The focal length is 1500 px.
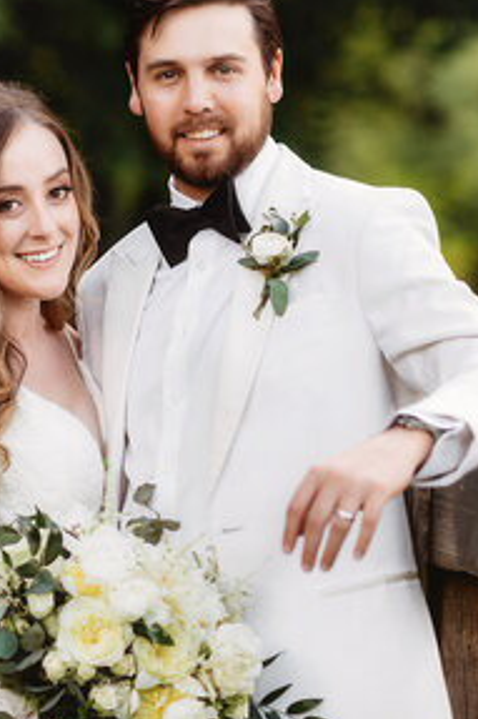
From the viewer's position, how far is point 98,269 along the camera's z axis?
308cm

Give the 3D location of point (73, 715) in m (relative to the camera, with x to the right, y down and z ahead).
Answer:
(-0.24, 0.52, 2.18)

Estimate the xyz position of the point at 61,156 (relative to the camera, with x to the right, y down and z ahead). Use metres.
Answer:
(-0.35, -0.40, 2.97)

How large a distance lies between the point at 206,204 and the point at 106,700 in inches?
37.4

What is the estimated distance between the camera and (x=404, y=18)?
41.1 feet

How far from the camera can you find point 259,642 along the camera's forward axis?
2.16 meters

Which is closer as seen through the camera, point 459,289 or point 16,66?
point 459,289

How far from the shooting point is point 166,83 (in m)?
2.67

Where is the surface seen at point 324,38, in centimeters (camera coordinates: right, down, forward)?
(72, -272, 1293)

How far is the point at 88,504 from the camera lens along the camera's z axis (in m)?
2.76

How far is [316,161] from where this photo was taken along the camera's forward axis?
1238 cm

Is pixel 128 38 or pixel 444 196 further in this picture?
pixel 444 196

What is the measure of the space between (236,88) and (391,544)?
2.78ft

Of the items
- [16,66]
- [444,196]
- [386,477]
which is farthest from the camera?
[444,196]

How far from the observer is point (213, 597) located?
2162mm

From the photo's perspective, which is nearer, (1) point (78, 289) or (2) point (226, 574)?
(2) point (226, 574)

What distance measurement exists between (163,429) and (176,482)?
0.10 meters

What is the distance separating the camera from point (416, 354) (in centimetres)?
237

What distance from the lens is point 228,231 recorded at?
261 cm

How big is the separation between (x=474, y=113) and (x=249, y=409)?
93.9 ft

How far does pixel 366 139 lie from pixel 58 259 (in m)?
27.9

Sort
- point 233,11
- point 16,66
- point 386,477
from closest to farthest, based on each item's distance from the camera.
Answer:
point 386,477 < point 233,11 < point 16,66

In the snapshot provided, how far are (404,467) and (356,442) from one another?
0.33 m
